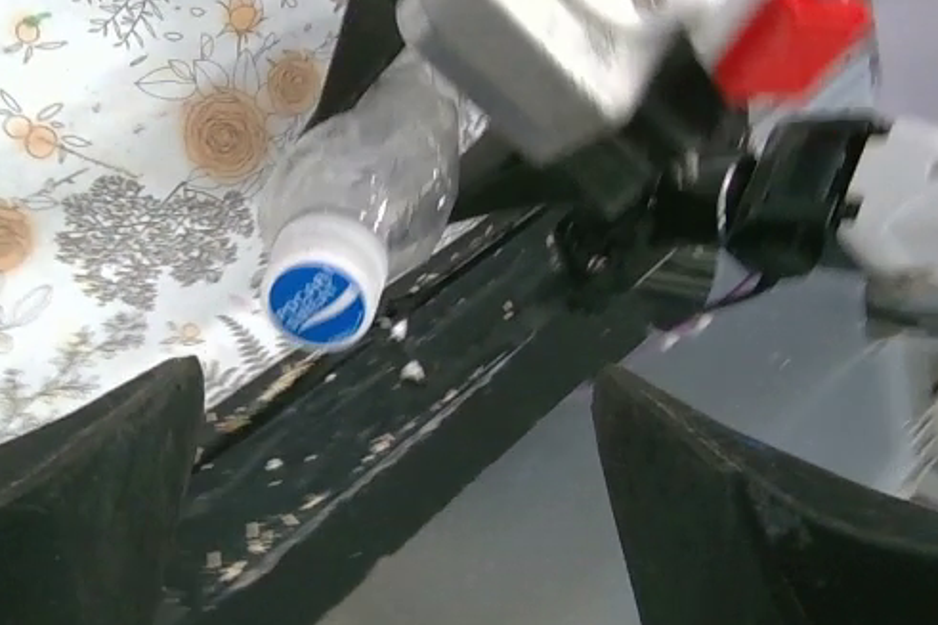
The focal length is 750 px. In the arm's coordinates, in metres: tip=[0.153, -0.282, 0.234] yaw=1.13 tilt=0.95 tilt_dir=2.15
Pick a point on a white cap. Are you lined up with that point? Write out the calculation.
White cap: at (325, 281)
Where the gripper would land, going straight down: (284, 342)
Offset right in the image ≈ 0.007 m
Offset up in the image ≈ 0.016 m
Image right, in the arm's axes = (cos(yaw), sin(yaw)) = (cos(1.13), sin(1.13)) = (0.427, 0.904)
Image up, in the arm's axes = (-sin(yaw), cos(yaw)) = (-0.904, 0.427)
Move = offset right × image right + offset up × image up = 0.007 × (0.427, 0.904) + 0.016 × (-0.904, 0.427) = (-0.011, 0.013) m
New position = tip + move = (0.153, -0.282) + (-0.011, 0.013) = (0.142, -0.269) m
Length of the move = √((-0.011)² + 0.013²) = 0.017 m
Lined up (within 0.02 m)? 0.017 < 0.02, so yes
